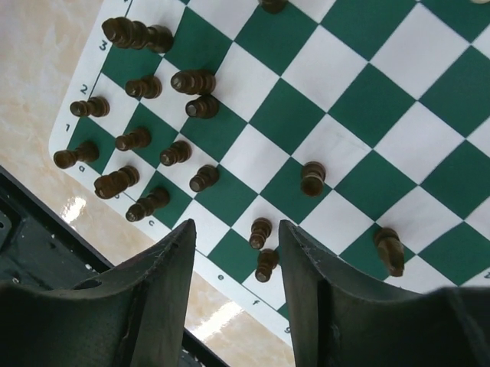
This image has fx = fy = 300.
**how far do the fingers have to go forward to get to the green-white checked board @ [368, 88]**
8.0 cm

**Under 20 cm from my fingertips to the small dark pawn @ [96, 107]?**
yes

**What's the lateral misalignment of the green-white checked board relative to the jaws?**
7.9 cm right

